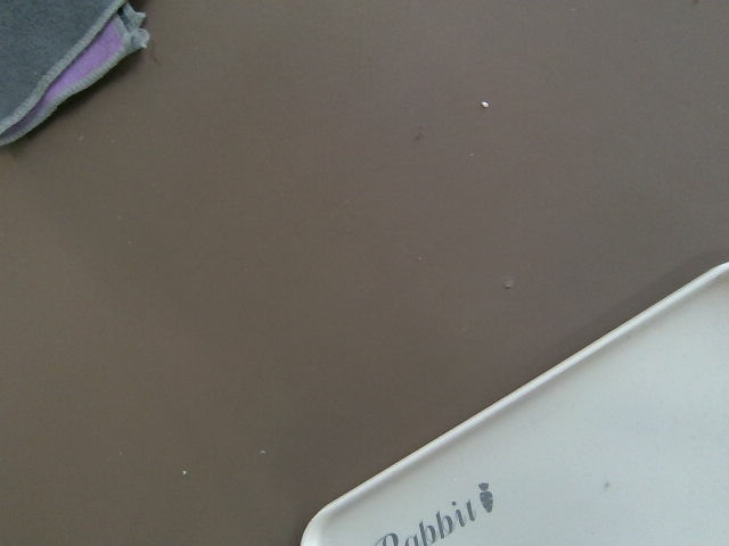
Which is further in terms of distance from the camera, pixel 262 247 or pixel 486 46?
pixel 262 247

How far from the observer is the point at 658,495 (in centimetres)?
28.0

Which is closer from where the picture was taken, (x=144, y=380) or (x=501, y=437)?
(x=501, y=437)

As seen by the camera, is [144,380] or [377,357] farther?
[144,380]

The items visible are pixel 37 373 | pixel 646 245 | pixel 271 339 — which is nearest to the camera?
pixel 646 245

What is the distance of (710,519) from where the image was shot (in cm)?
27.7

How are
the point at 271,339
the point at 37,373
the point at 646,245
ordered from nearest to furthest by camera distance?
the point at 646,245 < the point at 271,339 < the point at 37,373

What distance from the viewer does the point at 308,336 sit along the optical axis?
0.304 metres

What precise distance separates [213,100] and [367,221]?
11.3cm

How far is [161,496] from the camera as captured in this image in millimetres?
324

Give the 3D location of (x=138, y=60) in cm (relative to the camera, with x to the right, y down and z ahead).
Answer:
(-13.3, -12.3, 30.7)

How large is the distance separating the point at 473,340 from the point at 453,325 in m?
0.013

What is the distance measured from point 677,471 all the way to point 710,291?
3.82 inches

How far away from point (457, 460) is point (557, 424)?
0.058 meters

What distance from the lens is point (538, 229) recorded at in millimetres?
282

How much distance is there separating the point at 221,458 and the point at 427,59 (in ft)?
0.851

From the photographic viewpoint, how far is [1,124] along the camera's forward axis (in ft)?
1.006

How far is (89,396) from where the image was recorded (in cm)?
32.7

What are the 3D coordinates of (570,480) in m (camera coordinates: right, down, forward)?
(0.111, 0.114, 0.286)

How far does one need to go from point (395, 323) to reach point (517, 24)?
172 millimetres

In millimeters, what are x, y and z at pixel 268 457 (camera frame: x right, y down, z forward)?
(-58, 111, 313)

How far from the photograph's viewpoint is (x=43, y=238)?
324 millimetres

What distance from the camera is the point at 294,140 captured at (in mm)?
297
